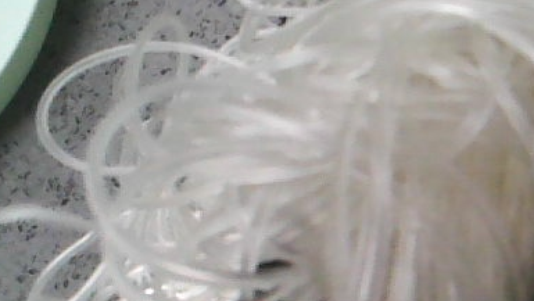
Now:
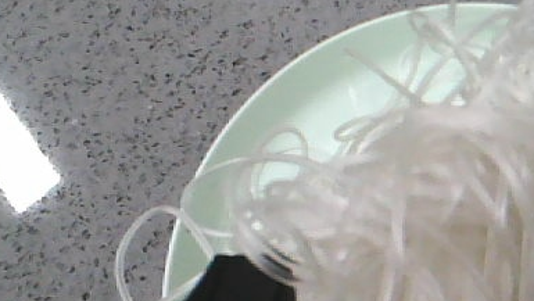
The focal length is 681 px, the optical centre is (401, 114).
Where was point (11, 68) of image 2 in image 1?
out of view
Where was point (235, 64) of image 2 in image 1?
out of view
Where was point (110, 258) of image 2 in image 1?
out of view
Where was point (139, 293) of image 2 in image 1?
out of view
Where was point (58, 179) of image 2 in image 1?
out of view
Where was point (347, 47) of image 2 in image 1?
out of view
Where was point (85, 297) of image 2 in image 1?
out of view
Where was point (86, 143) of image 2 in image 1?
out of view
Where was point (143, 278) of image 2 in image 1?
out of view
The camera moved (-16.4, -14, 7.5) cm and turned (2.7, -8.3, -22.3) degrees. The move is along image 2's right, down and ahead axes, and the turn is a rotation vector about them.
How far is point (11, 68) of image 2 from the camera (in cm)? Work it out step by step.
Match in image 1: out of view, so can't triangulate
Depth by eye ≈ 27.0 cm
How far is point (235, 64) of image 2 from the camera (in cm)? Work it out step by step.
Match in image 1: out of view, so can't triangulate
Depth by eye ≈ 26.0 cm
